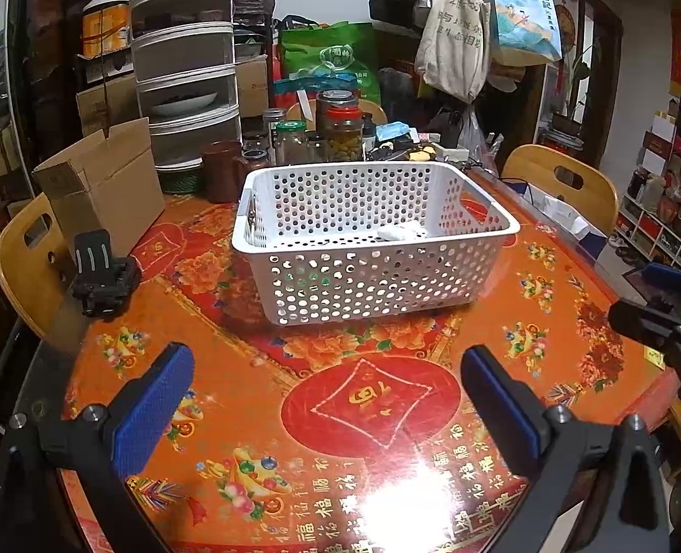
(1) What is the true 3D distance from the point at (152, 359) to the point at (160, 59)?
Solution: That's roughly 0.561 m.
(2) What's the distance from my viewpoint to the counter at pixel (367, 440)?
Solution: About 0.262 m from the camera.
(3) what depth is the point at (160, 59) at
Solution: I'd say 0.441 m.
